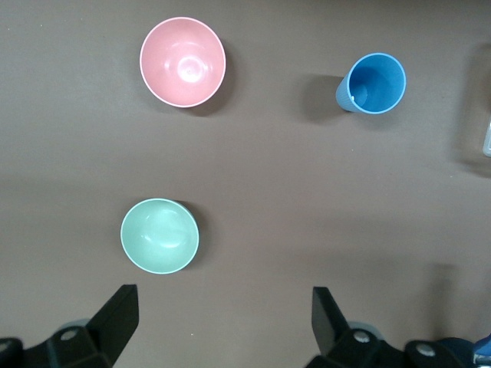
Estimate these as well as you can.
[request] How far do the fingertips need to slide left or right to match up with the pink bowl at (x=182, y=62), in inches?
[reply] The arm's lateral step to align the jaws with the pink bowl at (x=182, y=62) is 3.8 in to the left.
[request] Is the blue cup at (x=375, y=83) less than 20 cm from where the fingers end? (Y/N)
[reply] N
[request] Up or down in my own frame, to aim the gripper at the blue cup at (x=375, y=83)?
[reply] To aim directly at the blue cup at (x=375, y=83), the end effector must shift, in its own frame, up.
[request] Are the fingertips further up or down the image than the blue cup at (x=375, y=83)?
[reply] In the image, the fingertips appear further down.
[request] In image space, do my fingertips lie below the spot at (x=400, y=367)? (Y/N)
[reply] N.
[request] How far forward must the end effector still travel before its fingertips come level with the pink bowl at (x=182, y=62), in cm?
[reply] The remaining forward travel before the fingers are even with the pink bowl at (x=182, y=62) is 36.9 cm.
